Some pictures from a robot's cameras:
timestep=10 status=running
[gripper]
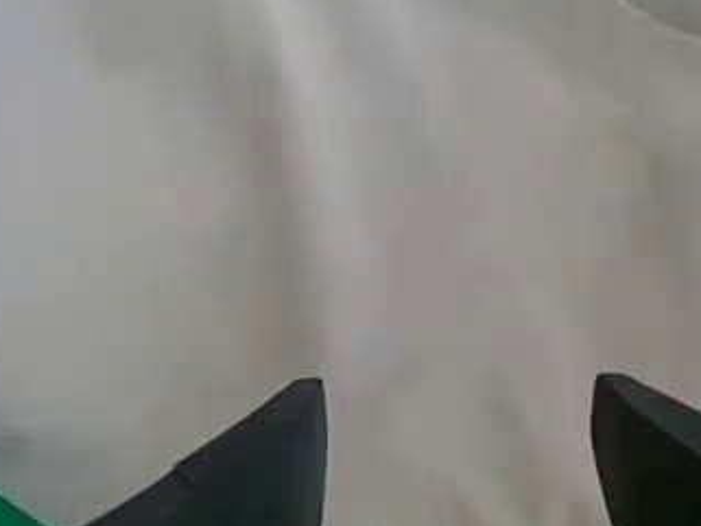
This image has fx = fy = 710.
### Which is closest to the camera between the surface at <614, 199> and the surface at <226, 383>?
The surface at <226, 383>.

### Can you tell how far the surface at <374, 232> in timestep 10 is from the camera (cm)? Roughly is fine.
23 cm.

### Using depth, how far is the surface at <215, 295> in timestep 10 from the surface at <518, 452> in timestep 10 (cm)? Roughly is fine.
11 cm.

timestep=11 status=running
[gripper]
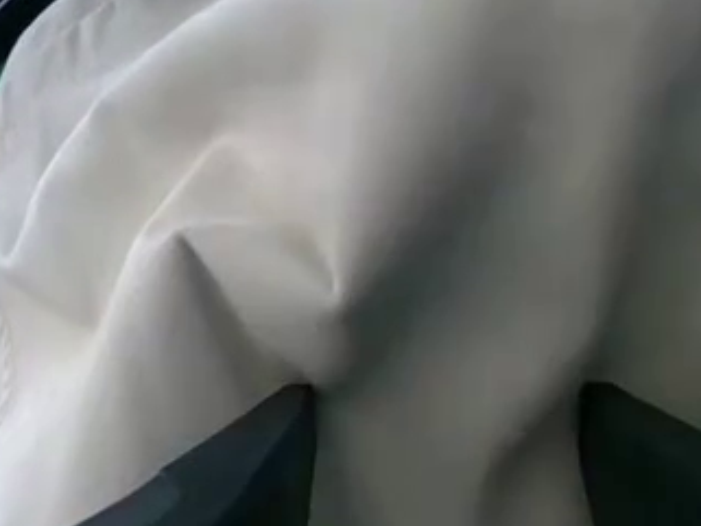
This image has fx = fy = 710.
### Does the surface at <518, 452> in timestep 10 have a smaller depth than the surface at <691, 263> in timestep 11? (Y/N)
N.

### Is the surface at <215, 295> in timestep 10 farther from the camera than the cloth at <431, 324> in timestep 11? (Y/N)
Y.

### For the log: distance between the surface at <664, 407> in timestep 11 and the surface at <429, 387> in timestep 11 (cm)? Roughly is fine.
4 cm.

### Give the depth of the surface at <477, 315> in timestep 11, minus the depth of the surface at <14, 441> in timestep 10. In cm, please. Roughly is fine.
-7 cm.

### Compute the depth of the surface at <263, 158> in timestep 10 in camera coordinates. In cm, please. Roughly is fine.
22 cm.

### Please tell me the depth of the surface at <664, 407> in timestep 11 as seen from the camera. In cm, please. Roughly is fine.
11 cm.

